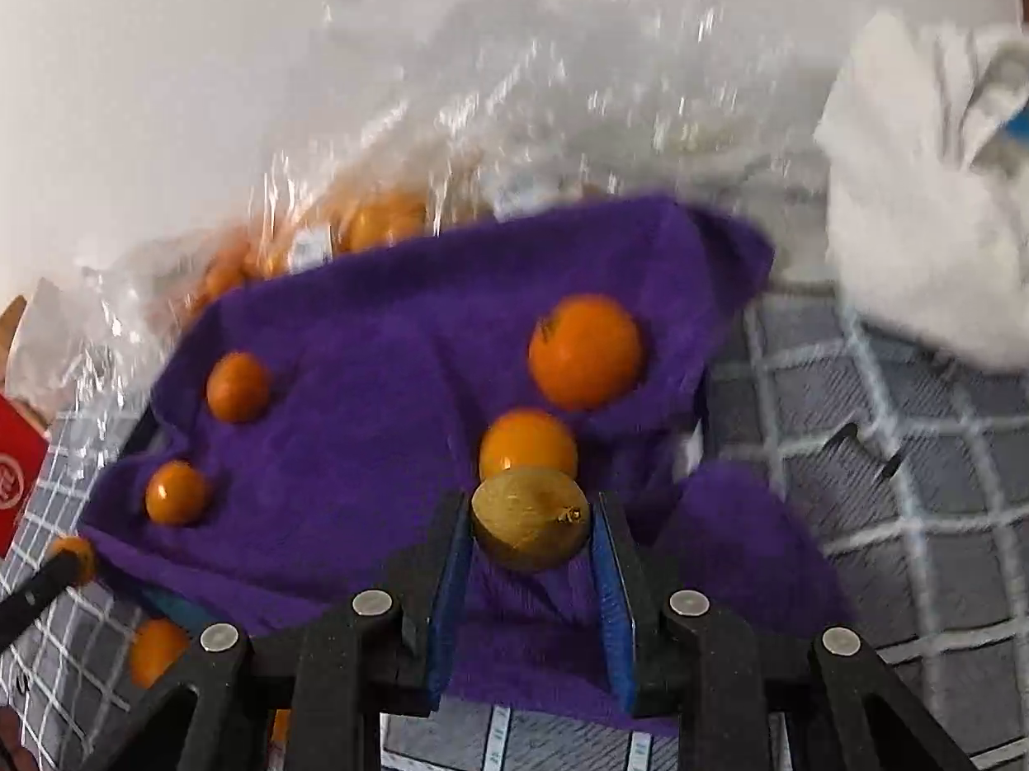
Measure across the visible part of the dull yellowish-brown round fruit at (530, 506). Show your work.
Real span ≈ 2.5 cm
Opposite edges: (526, 466), (538, 570)
Apparent span = √((538 - 526)² + (570 - 466)²) = 105 px
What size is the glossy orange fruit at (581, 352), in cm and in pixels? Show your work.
Real span ≈ 4.2 cm
Opposite edges: (533, 377), (637, 325)
Apparent span = √((637 - 533)² + (377 - 325)²) = 116 px
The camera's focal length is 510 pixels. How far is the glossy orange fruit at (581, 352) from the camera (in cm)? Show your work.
Distance from the camera = focal length × real span / apparent span = 510 × 4.2 / 116 = 18.5 cm
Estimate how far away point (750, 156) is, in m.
0.273
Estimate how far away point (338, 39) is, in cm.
32.6
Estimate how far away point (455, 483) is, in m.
0.192
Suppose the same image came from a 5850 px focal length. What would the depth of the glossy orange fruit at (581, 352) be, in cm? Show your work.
Distance from the camera = focal length × real span / apparent span = 5850 × 4.2 / 116 = 211.8 cm
